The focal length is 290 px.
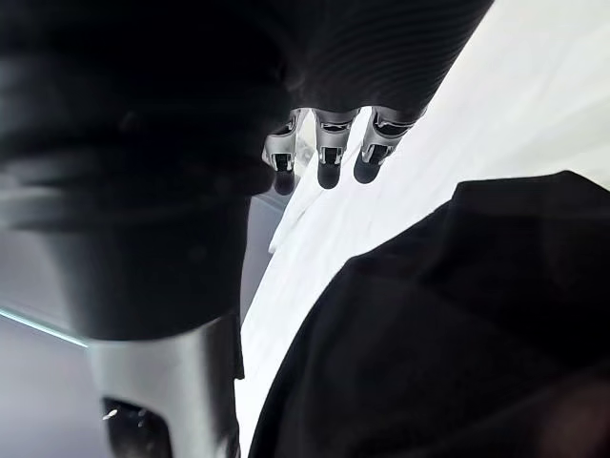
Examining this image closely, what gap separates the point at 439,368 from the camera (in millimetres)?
147

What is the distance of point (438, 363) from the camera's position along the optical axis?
0.491ft

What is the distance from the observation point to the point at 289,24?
0.051 meters

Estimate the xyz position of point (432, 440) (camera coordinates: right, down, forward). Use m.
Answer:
(0.061, 0.090, 0.129)

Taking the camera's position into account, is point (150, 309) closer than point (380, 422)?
Yes

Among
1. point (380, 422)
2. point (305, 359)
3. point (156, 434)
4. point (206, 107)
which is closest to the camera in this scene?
point (206, 107)

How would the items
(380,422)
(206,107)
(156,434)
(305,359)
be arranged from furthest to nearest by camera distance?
(305,359) → (380,422) → (156,434) → (206,107)

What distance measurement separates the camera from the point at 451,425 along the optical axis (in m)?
0.129

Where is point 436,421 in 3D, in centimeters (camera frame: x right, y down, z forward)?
(6.5, 8.4, 13.4)

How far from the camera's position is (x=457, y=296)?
166 millimetres

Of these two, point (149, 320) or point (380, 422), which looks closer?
point (149, 320)

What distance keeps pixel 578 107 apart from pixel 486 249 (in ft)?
0.315

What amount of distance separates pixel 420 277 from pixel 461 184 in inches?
3.83

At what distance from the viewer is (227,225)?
0.201ft

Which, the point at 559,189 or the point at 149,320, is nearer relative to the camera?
the point at 149,320

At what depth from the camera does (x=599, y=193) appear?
140 mm

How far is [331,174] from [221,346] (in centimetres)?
13.0

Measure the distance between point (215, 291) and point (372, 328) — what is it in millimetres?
147

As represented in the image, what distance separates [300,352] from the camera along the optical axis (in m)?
0.210

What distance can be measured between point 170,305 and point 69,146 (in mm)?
34

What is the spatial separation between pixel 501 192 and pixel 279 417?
21.1cm

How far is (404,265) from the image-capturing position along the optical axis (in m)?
0.203

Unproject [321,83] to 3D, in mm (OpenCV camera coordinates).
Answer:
(6, -39, 72)
